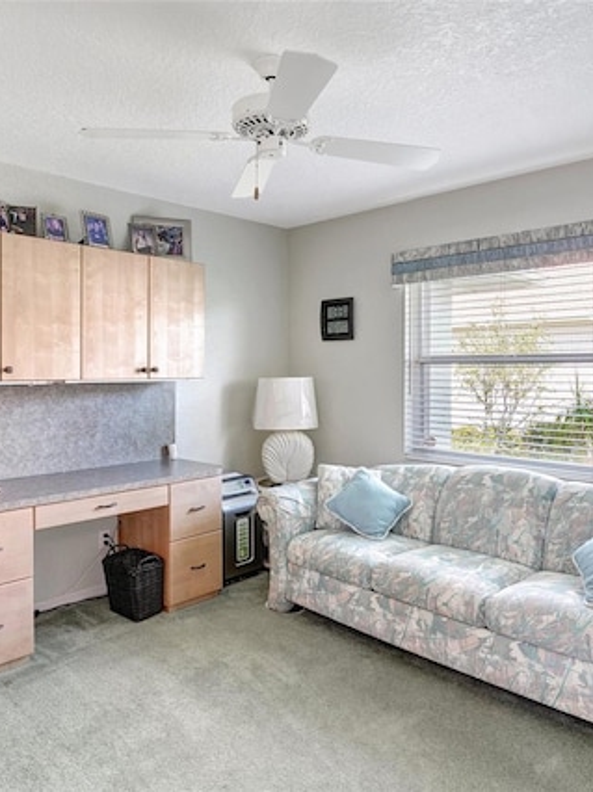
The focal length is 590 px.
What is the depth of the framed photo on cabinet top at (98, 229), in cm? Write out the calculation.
Edge pixels: (96, 212), (96, 246)
Physical size ≈ 19.7 cm
Apparent size = 246 − 212 = 34 px
Distance from the camera = focal length × physical size / apparent size = 590 × 19.7 / 34 = 341.9 cm
